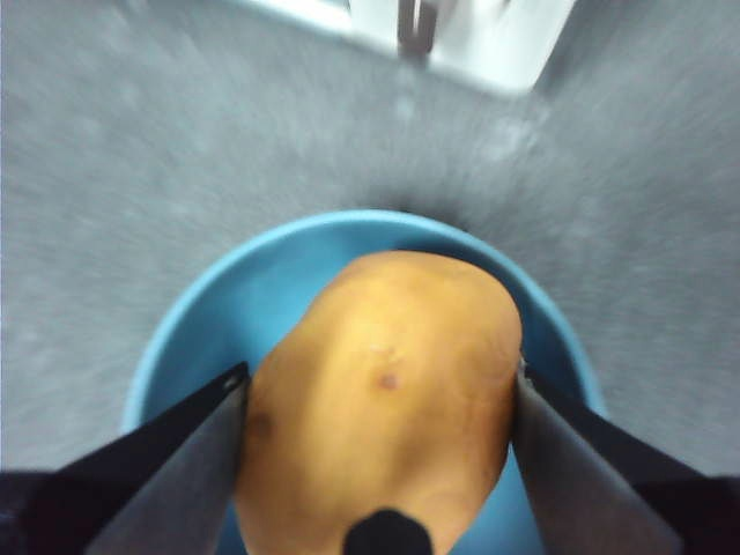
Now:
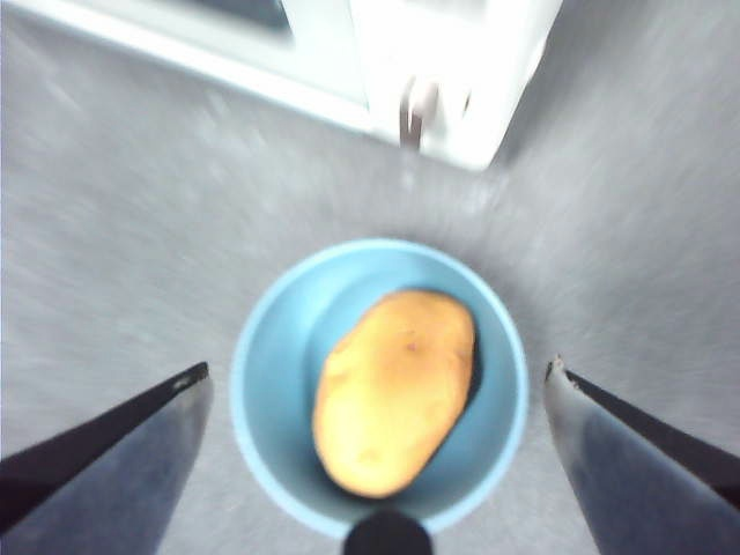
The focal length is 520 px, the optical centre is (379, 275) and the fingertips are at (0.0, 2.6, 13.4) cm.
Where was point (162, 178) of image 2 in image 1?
[53, 105]
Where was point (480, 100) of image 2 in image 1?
out of view
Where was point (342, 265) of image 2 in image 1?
[306, 245]
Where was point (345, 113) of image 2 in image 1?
[315, 13]
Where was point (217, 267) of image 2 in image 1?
[131, 236]
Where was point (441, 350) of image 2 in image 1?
[448, 390]
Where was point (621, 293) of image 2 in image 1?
[707, 277]
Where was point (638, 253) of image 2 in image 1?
[731, 222]
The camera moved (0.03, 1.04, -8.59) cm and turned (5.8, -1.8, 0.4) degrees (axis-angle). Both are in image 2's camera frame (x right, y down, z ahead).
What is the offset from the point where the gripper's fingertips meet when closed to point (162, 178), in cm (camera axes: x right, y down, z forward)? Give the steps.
Match in image 1: (53, 105)
Lens distortion: small
Without the rotation = (53, 105) rotated by (-5.8, 1.8, -0.4) degrees = (83, 166)
Disparity in x = 83 − 162 = -79 px
Pixels from centre = 83 − 379 = -296 px
Depth = (focal length × move right − pixels from centre × move ahead) / disparity = (520 × 0.03 − (-296) × (-8.59)) / (-79) = (15.6 − 2542.64) / (-79) = -2527.04 / (-79) = 32.0 cm
Right of the camera = (x − centre x) × depth / focal length = (162 − 379) × 32.0 / 520 = -13.4 cm
Down from the camera = (y − centre y) × depth / focal length = (178 − 275) × 32.0 / 520 = -6.0 cm
Offset = (right, down, depth) − fingertips = (-13.4, -6.0, 32.0) − (0.0, 2.6, 13.4) = (-13.4, -8.6, 18.6) cm
Between the fingers? no
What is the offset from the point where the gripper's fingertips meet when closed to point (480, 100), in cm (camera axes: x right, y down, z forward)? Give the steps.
Match in image 1: out of view, so can't triangulate
Depth by eye ≈ 21.5 cm
Right of the camera = (x − centre x) × depth / focal length = (480 − 379) × 21.5 / 520 = 4.2 cm
Down from the camera = (y − centre y) × depth / focal length = (100 − 275) × 21.5 / 520 = -7.2 cm
Offset = (right, down, depth) − fingertips = (4.2, -7.2, 21.5) − (0.0, 2.6, 13.4) = (4.2, -9.8, 8.1) cm
Between the fingers? no
